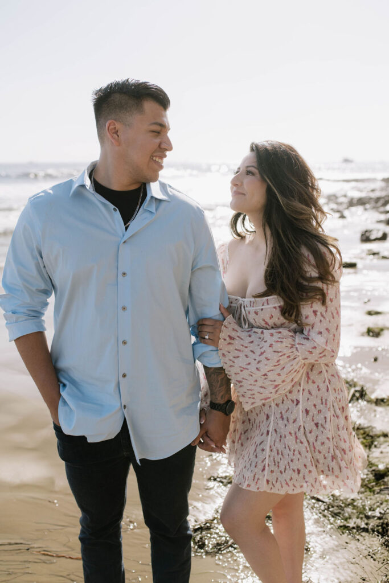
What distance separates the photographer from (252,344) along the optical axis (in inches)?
96.7

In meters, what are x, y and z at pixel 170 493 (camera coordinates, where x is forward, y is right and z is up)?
(2.25, -0.10, -0.83)

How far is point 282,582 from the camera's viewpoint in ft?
7.81

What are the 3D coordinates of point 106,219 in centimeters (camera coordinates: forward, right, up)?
(214, -34, 28)

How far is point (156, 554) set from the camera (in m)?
2.33

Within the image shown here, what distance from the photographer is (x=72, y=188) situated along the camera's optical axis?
216cm

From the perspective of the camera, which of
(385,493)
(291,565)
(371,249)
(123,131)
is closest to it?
(123,131)

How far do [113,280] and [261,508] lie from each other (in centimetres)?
117

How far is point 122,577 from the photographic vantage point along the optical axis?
2.40 m

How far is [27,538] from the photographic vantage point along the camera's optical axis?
3.01 m

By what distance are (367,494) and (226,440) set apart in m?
1.22

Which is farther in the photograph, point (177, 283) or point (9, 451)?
point (9, 451)

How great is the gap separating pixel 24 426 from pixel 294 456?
2.49 meters

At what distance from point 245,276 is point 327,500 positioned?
1.59 meters

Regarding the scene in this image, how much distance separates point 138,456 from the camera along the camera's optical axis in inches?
86.1

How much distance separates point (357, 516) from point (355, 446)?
2.70ft

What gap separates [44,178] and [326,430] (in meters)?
43.0

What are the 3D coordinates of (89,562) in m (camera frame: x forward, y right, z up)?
(2.32, -0.45, -1.15)

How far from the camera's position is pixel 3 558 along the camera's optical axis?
2.82 m

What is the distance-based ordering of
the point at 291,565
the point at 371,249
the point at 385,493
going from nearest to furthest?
the point at 291,565, the point at 385,493, the point at 371,249

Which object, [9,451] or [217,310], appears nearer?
[217,310]

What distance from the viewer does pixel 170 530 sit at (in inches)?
89.9
